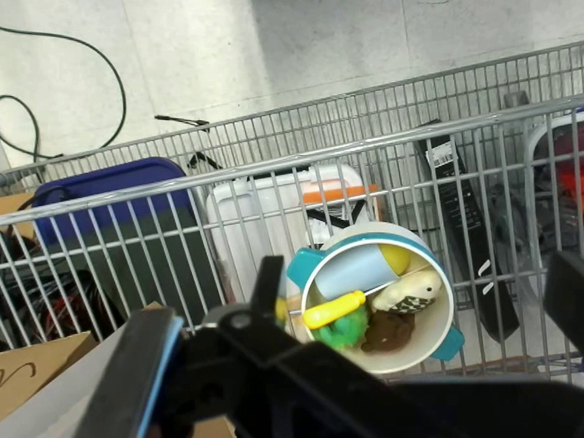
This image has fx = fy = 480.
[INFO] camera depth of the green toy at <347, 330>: 41.3 cm.
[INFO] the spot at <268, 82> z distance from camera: 112.9 cm.
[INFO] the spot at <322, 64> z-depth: 109.6 cm.
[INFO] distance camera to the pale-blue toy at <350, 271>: 40.8 cm.
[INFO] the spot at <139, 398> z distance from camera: 9.3 cm.
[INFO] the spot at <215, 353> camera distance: 11.6 cm.
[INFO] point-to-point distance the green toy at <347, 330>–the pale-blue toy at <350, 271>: 5.3 cm.
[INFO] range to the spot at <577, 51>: 96.4 cm.
